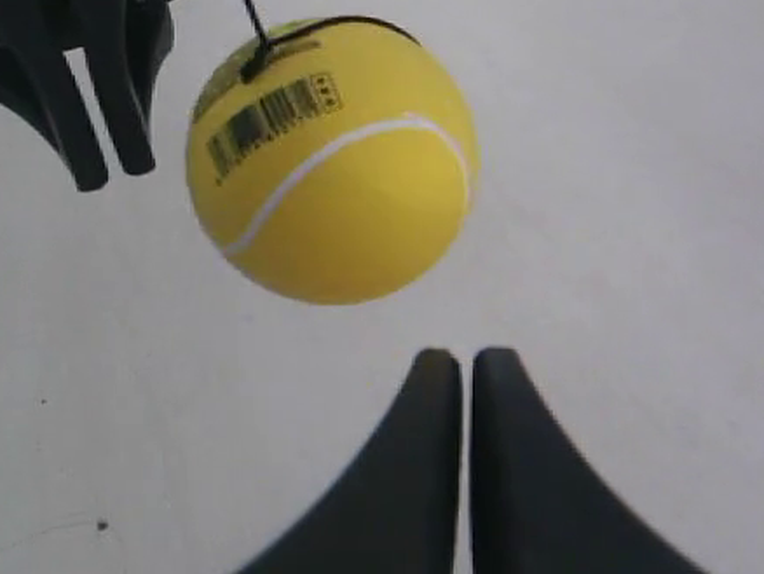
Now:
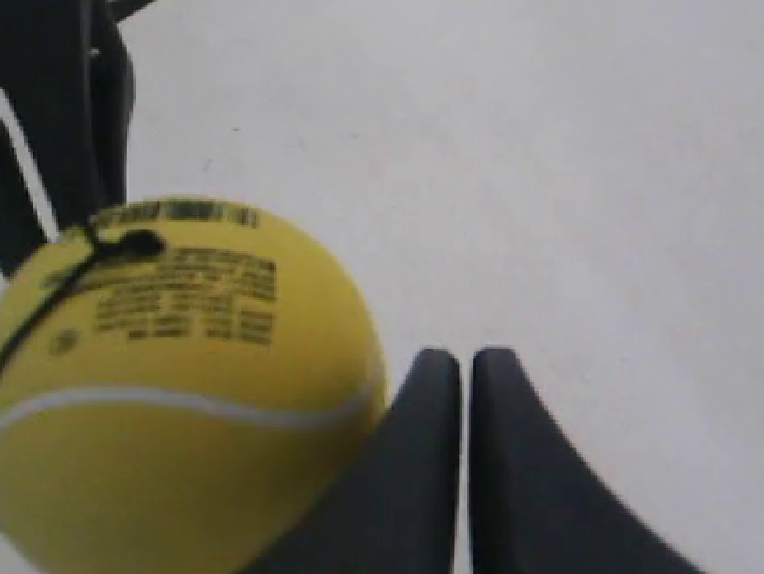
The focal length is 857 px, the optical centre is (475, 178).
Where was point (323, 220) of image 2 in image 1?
[428, 303]
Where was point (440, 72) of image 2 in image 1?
[530, 163]
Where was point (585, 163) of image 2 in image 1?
[676, 234]
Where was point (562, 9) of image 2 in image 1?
[643, 98]
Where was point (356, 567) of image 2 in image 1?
on the gripper
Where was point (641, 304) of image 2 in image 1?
[743, 361]
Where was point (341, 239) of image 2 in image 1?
[445, 319]
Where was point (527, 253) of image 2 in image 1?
[625, 321]
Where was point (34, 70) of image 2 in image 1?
moved
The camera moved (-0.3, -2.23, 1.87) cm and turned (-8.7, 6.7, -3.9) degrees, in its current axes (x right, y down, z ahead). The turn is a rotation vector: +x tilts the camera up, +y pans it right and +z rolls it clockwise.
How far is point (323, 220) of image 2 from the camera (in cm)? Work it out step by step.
Match in image 1: (428, 303)
Lens distortion: small
With the camera's turn undone = (428, 303) rotated by (8.7, -6.7, 3.9) degrees = (323, 166)
Shift in y = 166 - 220 = -54 px
Pixels from centre = 166 - 178 = -12 px
Depth = (focal length * move down - pixels from centre * move ahead) / shift = (857 * (-2.23) - (-12) * 1.87) / (-54) = (-1911.11 - (-22.44)) / (-54) = -1888.67 / (-54) = 35.0 cm
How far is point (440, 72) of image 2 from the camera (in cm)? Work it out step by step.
Match in image 1: (530, 163)
Lens distortion: small
With the camera's turn undone = (530, 163) rotated by (8.7, -6.7, 3.9) degrees = (435, 32)
Shift in y = 32 - 72 = -40 px
Pixels from centre = 32 - 178 = -146 px
Depth = (focal length * move down - pixels from centre * move ahead) / shift = (857 * (-2.23) - (-146) * 1.87) / (-40) = (-1911.11 - (-273.02)) / (-40) = -1638.09 / (-40) = 41.0 cm
